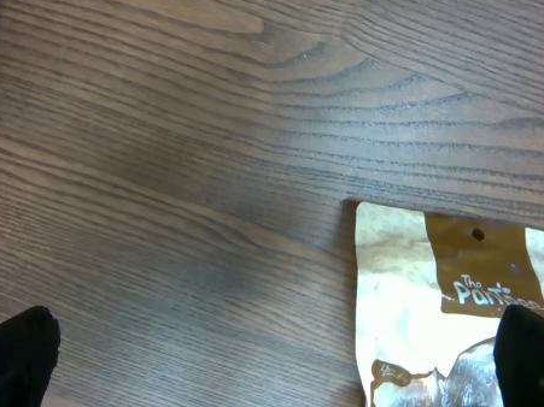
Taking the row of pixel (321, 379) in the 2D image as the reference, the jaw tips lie above it.
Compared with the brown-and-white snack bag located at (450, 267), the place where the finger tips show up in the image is lower.
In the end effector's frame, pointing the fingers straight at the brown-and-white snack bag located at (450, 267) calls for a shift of 114 mm right and 76 mm down.
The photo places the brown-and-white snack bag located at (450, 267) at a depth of 241 mm.
